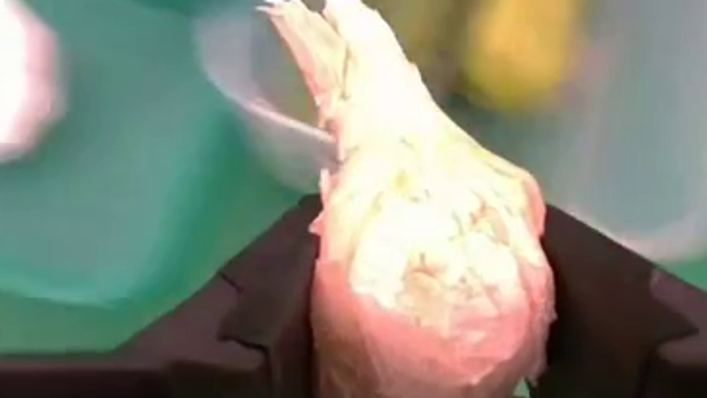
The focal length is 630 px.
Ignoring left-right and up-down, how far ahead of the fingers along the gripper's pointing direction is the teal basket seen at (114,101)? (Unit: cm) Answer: 12.9
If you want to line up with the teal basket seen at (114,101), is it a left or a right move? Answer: left
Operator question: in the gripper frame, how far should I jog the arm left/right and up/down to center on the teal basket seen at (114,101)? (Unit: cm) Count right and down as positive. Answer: (-9.7, 2.1)
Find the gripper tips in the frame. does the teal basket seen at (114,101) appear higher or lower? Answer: higher
